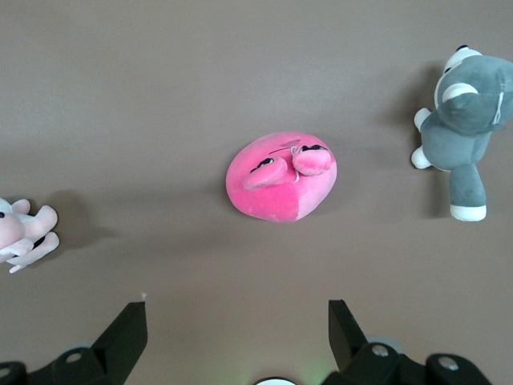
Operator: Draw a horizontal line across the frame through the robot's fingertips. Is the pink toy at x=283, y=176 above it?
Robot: Yep
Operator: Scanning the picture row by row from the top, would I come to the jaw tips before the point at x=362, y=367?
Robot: Yep
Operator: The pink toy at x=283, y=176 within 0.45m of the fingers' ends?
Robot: Yep
